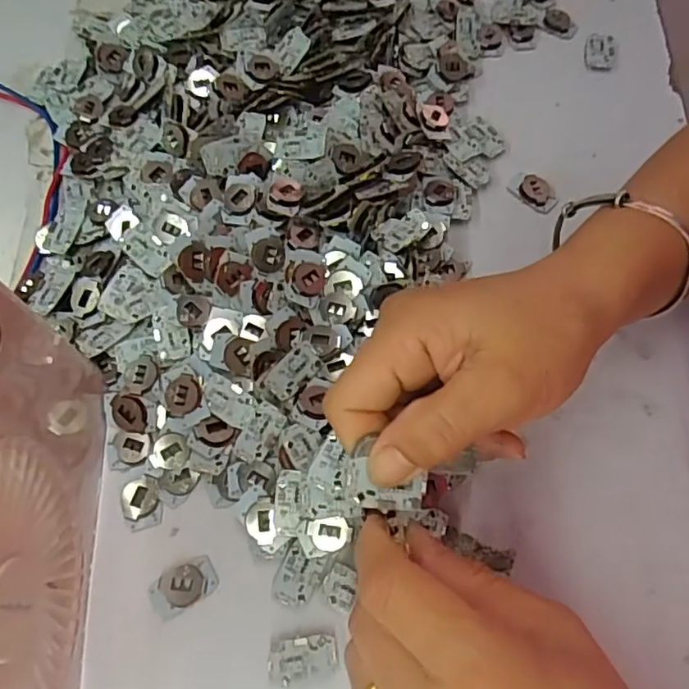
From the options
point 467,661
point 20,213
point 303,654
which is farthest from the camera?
point 20,213

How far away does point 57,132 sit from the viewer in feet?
1.220

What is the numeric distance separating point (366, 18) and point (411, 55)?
0.042 metres

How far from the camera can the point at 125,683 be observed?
26.1 centimetres

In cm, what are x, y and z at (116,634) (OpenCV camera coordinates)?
(-10.3, 13.1, 26.6)

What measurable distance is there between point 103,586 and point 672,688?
25.9 centimetres

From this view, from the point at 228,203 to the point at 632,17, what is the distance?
310 mm

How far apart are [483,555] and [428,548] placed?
8.6 centimetres

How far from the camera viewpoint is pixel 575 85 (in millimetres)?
389

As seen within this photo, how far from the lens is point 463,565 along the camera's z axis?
20.5 cm

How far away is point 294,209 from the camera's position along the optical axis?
0.321 m

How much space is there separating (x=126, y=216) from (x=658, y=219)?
26.9 centimetres

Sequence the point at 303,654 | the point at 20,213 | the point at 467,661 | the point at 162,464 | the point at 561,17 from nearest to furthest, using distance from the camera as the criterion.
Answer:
the point at 467,661, the point at 303,654, the point at 162,464, the point at 20,213, the point at 561,17

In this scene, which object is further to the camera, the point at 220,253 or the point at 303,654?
the point at 220,253

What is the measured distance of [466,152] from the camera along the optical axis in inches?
14.02

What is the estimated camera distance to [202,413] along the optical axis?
0.964 feet

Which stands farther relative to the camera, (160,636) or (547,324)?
(160,636)

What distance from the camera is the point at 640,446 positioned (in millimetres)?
302

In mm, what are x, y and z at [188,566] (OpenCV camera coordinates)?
(-73, 103, 275)

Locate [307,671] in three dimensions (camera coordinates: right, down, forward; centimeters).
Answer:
(-1.6, 14.3, 25.8)

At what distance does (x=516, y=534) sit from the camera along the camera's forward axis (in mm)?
286

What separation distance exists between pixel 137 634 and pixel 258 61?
0.326 metres

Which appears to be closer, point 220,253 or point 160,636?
point 160,636
